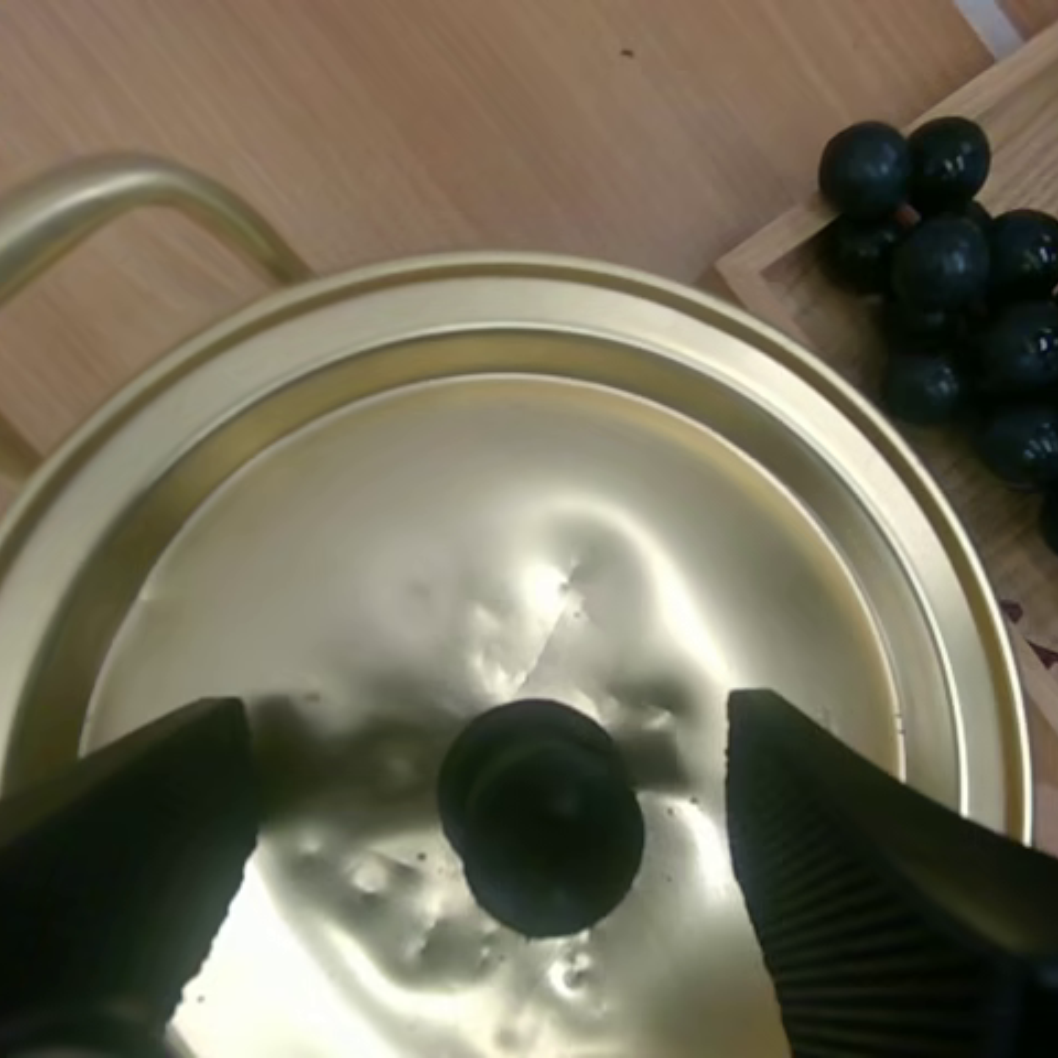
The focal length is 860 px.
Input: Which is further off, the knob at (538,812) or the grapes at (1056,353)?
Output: The grapes is deeper.
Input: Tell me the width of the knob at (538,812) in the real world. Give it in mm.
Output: My estimate is 24 millimeters.
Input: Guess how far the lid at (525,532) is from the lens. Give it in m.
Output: 0.137 meters.
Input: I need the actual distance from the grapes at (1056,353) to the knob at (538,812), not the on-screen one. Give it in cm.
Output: That's roughly 15.3 centimeters.
